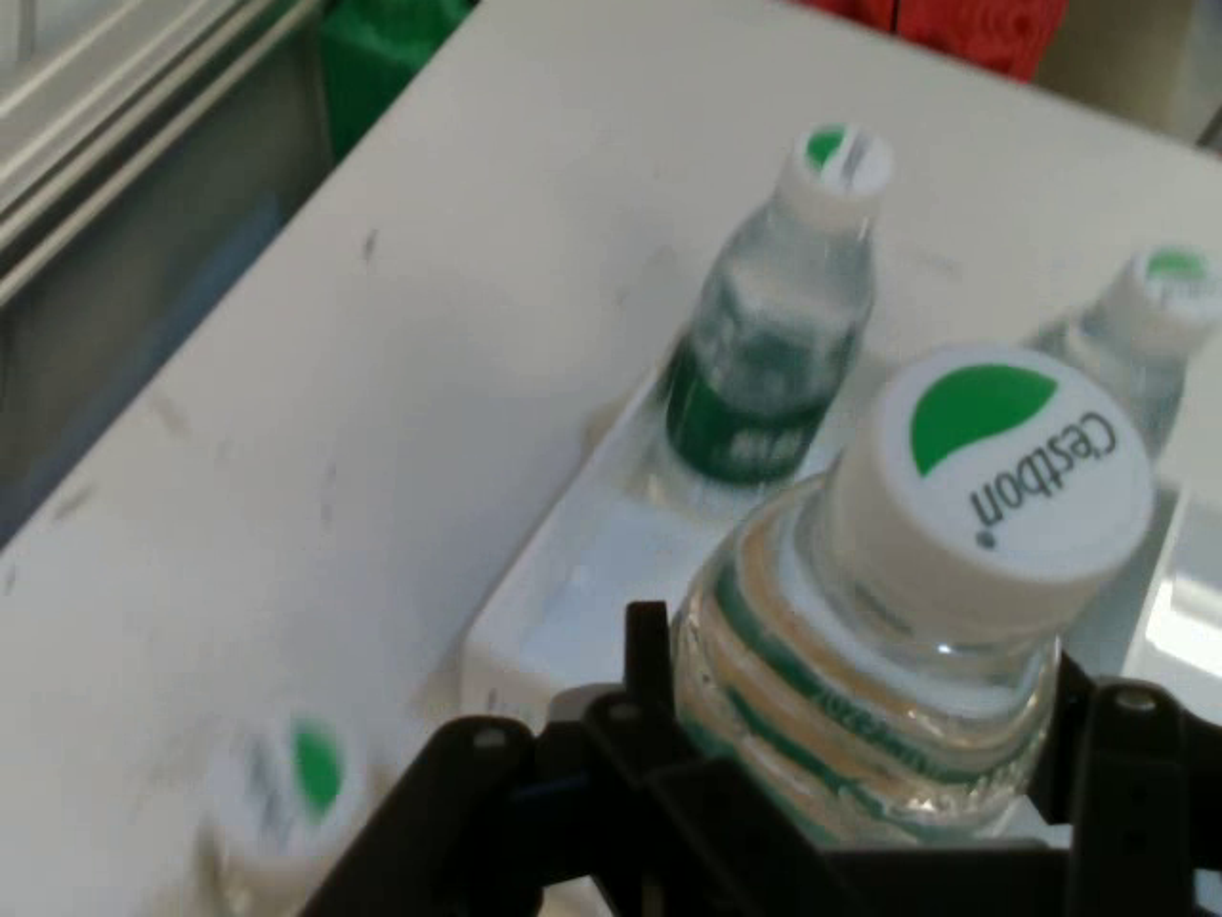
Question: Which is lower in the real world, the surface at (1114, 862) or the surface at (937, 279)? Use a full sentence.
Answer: The one that's lower is the surface at (937, 279).

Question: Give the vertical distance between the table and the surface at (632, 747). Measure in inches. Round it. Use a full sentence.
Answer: The surface at (632, 747) is 12 in above the table.

